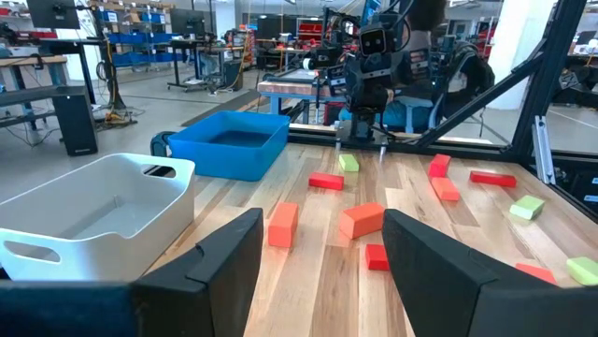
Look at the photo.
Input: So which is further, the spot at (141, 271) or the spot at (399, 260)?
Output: The spot at (141, 271) is the farther one.
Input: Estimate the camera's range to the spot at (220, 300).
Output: Depth: 6.5 cm.
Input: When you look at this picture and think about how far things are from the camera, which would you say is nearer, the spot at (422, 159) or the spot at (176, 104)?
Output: Going with the spot at (422, 159).
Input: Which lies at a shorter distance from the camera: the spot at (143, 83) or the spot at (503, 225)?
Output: The spot at (503, 225) sits closer.
